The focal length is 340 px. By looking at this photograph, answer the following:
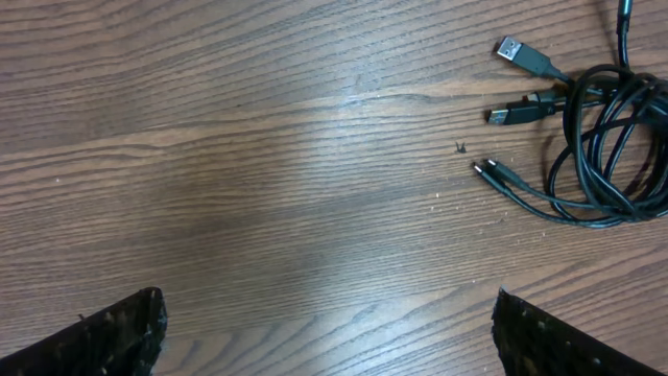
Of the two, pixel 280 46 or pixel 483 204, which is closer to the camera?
pixel 280 46

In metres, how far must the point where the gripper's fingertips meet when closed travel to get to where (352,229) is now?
0.165

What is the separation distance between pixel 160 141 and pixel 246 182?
0.066 m

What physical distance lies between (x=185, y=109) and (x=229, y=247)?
0.339 feet

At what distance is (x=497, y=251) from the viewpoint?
0.898ft

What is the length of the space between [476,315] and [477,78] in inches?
7.50

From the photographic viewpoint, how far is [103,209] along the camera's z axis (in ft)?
0.786

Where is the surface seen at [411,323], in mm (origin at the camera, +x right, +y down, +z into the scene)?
(63, 110, 277)

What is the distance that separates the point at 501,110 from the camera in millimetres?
243

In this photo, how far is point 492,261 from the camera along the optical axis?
0.275 meters

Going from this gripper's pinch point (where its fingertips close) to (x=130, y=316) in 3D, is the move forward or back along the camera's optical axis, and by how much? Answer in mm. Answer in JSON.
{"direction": "back", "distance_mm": 17}

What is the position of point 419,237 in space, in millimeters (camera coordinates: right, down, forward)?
(66, 38, 265)

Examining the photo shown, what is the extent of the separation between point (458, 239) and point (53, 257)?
0.991 feet

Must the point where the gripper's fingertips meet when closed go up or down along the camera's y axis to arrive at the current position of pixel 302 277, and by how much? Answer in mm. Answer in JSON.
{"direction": "down", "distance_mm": 35}

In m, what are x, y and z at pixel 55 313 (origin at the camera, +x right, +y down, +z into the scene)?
(-0.207, 0.093, 0.249)

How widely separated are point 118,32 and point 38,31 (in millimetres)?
49

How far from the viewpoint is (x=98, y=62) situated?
0.735ft

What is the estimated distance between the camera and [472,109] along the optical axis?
252 mm

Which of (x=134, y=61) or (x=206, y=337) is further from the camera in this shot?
(x=206, y=337)

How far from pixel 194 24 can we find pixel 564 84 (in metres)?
0.271

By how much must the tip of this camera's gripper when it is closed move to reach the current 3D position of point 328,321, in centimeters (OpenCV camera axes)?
(-0.4, 7.2, 17.5)

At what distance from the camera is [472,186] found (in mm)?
263

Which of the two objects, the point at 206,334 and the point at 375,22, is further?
the point at 206,334

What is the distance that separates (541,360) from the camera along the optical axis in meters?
0.076

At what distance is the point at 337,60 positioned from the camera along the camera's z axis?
0.238 metres
